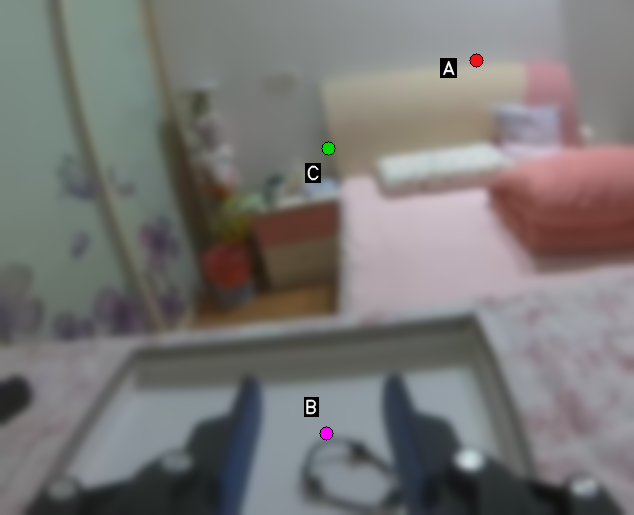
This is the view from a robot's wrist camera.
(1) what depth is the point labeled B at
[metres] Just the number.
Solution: 0.26
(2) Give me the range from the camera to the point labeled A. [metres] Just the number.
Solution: 1.90
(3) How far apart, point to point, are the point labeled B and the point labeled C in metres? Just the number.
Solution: 2.06
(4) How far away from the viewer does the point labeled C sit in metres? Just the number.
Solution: 2.18
